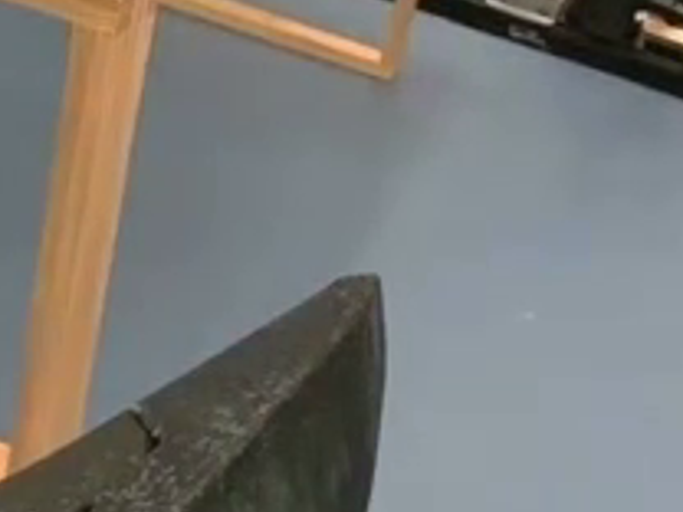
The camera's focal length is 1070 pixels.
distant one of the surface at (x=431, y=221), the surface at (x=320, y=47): The surface at (x=320, y=47)
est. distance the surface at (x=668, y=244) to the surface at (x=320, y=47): 229 millimeters
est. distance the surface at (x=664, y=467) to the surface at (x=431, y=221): 162 millimeters
